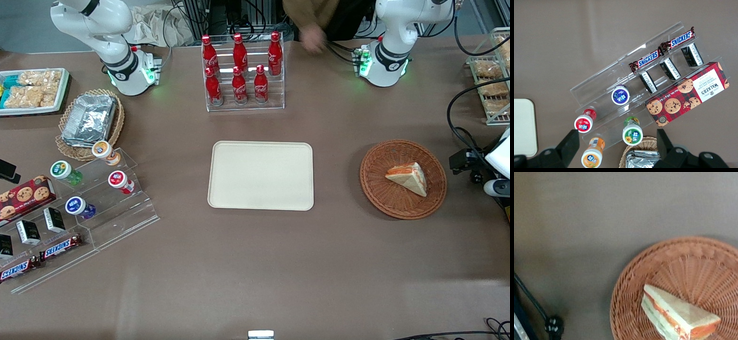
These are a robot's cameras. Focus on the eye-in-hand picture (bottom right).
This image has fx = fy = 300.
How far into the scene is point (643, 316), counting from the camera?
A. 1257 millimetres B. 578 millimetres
B
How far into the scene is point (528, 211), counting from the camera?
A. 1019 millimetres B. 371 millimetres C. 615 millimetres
C
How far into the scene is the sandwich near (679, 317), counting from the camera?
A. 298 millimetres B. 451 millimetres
B
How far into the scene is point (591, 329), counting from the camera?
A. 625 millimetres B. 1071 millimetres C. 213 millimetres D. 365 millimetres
A
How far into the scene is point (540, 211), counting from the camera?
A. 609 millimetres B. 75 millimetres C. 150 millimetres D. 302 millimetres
A
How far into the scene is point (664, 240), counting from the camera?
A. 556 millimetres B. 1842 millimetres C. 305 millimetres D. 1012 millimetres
A
